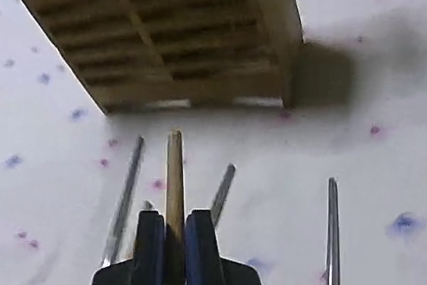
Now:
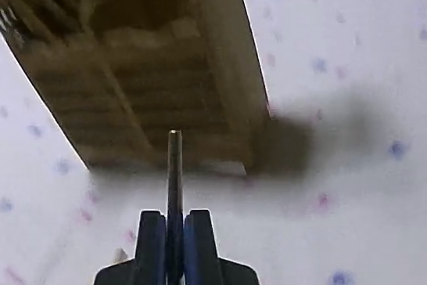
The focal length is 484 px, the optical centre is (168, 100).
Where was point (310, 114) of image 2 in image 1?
[350, 39]
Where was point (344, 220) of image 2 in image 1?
[401, 154]
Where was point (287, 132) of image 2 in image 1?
[327, 59]
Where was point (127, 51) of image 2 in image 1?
out of view
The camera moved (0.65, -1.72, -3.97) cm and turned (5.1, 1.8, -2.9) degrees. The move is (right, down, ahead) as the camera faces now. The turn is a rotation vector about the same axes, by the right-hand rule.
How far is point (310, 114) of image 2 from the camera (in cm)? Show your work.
In image 1: (350, 39)
Lens distortion: too large to triangulate
Depth by eye ≈ 34.6 cm
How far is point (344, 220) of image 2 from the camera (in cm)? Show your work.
In image 1: (401, 154)
Lens distortion: too large to triangulate
Depth by eye ≈ 26.6 cm
